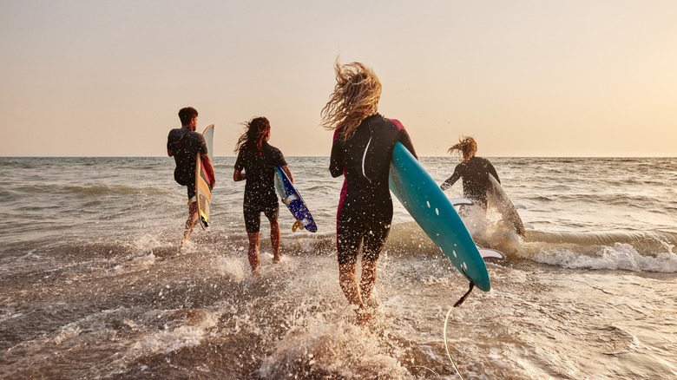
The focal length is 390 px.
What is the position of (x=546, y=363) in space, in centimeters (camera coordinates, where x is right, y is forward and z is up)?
(147, 280, -123)

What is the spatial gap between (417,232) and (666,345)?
4542mm

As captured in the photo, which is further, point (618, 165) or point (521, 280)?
point (618, 165)

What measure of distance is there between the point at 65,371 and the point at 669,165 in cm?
5041

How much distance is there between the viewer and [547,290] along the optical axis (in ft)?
14.8

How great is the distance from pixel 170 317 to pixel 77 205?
9841 mm

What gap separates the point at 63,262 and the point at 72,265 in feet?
0.75

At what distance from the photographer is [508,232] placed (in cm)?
673

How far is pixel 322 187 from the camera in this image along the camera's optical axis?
645 inches

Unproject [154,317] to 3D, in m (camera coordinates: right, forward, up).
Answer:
(-1.67, 3.59, -1.16)

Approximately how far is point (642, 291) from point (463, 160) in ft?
10.0

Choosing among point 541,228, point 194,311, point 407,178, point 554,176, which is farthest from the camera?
point 554,176

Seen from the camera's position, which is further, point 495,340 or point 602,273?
point 602,273

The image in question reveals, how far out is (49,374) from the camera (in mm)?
2576

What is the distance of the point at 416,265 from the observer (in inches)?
220

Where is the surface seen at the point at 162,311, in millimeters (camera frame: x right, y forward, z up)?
(-1670, 3752, -1151)

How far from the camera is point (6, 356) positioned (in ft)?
9.18

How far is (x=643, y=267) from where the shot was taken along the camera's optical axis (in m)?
5.49

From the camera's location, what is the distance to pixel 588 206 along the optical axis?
11711mm

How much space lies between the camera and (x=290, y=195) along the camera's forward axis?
5.04 m

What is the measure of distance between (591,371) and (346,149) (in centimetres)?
227

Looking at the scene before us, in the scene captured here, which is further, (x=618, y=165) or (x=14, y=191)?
(x=618, y=165)

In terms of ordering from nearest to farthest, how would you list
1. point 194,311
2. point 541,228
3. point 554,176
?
1. point 194,311
2. point 541,228
3. point 554,176
